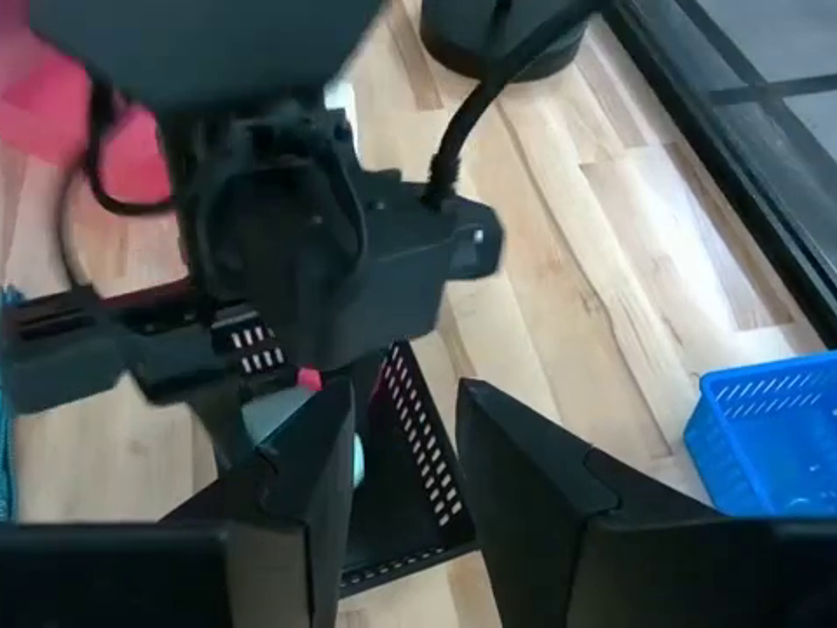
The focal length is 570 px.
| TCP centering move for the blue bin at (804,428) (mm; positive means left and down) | (-255, 129) |
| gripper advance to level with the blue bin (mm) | 195 |
